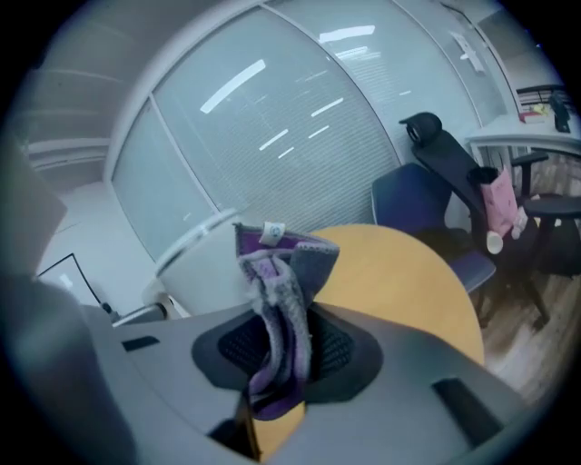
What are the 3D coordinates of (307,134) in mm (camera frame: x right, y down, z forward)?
(81, -501, 619)

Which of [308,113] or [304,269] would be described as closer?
[304,269]

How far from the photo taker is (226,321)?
0.061m

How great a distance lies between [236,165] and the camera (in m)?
0.708

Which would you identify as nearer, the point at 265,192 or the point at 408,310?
the point at 408,310

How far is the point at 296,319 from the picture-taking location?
0.226ft

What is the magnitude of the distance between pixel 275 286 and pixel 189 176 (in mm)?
1012

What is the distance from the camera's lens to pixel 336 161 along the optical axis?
652mm

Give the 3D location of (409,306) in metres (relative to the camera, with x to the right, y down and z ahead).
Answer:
(0.198, 0.125, 0.170)

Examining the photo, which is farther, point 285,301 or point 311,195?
point 311,195

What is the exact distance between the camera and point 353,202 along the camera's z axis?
71.8cm

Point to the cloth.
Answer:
[280,300]

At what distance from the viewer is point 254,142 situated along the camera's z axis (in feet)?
2.144

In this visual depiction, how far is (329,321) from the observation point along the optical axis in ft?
0.223

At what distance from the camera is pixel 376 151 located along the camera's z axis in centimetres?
60.5

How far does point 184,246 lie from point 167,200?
1.114 metres

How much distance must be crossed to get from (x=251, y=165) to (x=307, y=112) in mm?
416
